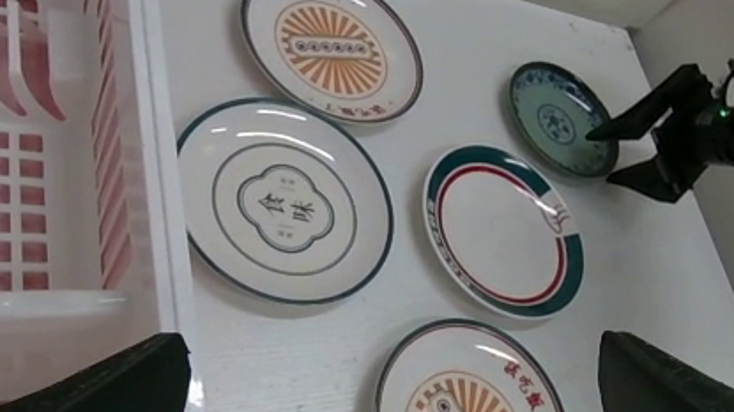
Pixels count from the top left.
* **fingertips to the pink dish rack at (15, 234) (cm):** 36.7
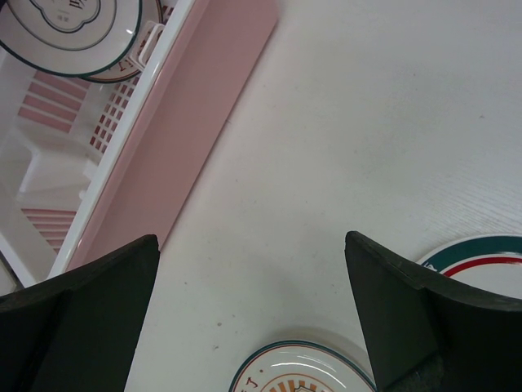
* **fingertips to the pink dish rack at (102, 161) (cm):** 21.0
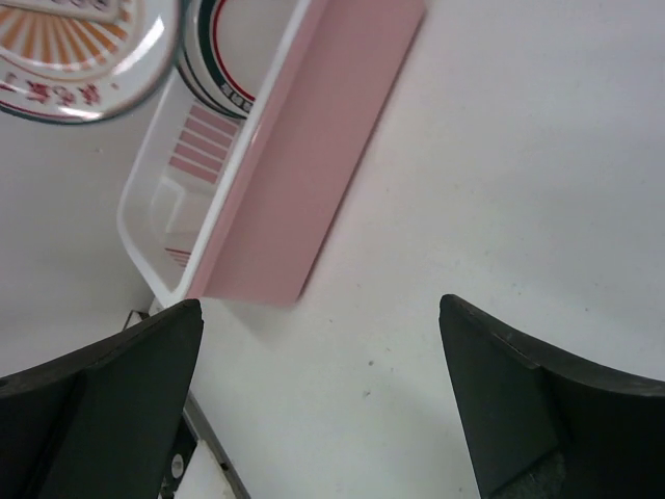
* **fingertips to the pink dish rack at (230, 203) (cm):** 22.9
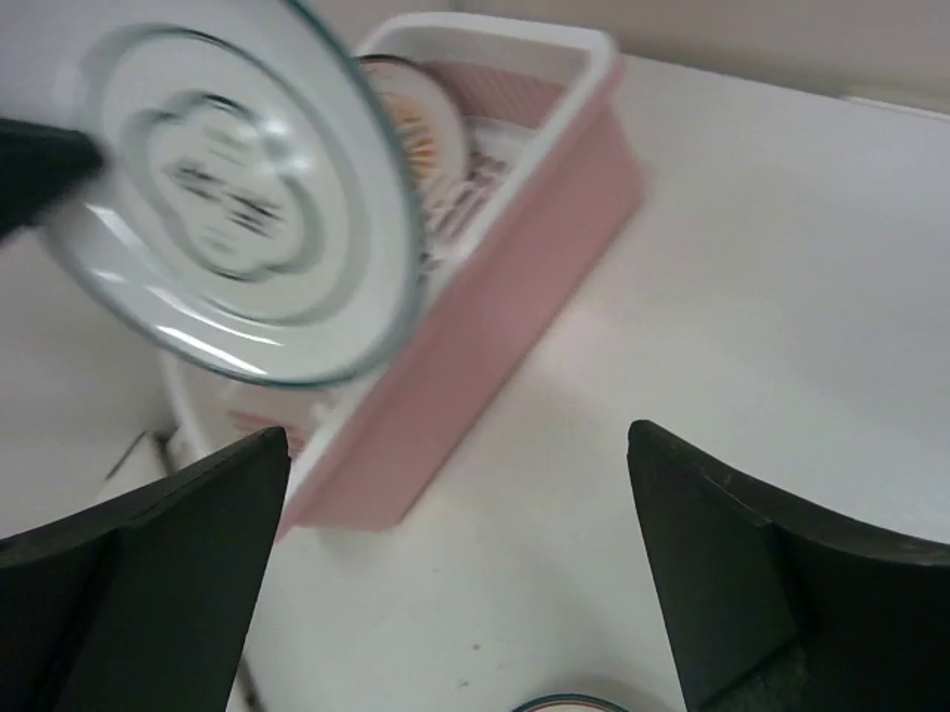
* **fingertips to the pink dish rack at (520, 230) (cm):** 27.8
